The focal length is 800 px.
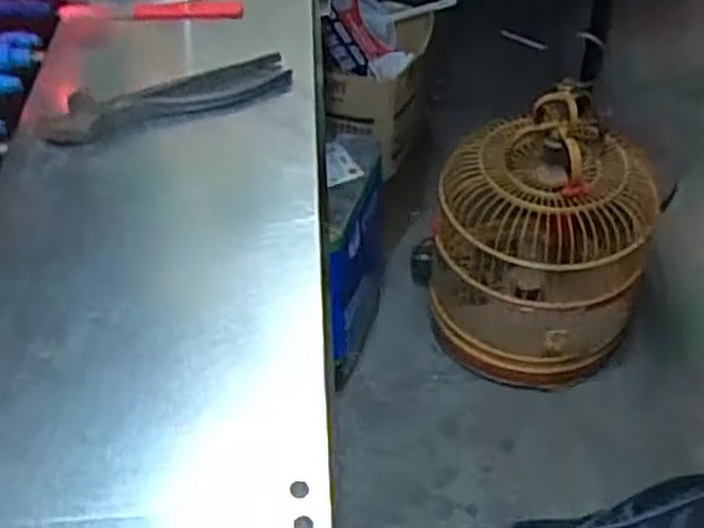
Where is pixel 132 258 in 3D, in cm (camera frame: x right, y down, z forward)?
(-14.4, -0.3, 52.7)

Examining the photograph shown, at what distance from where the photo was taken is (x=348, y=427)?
4.307 ft

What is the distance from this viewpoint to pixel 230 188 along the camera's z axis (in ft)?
1.90

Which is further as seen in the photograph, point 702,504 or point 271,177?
point 271,177

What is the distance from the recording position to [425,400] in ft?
4.49

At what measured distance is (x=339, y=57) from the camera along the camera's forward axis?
5.262ft

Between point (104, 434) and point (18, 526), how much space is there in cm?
6.0

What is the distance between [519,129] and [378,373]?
483 millimetres

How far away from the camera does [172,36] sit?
793 millimetres

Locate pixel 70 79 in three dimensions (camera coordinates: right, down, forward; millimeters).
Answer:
(-271, -178, 782)

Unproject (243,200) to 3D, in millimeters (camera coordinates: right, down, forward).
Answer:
(-77, -45, 571)

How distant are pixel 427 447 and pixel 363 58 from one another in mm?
786

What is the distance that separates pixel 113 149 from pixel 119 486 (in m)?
0.29

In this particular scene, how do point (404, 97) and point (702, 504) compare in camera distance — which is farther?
point (404, 97)

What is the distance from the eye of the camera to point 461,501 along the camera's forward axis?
3.984 ft

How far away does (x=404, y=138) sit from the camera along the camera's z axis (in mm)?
1531

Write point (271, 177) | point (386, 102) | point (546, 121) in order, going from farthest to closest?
point (386, 102)
point (546, 121)
point (271, 177)

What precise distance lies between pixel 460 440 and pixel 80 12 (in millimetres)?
870

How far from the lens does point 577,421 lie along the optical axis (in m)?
1.35

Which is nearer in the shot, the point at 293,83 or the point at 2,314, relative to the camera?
the point at 2,314

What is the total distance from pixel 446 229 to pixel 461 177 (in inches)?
6.10

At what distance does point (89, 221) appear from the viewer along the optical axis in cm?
55.2

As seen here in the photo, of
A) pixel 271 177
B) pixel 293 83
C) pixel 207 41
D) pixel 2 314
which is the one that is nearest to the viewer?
pixel 2 314
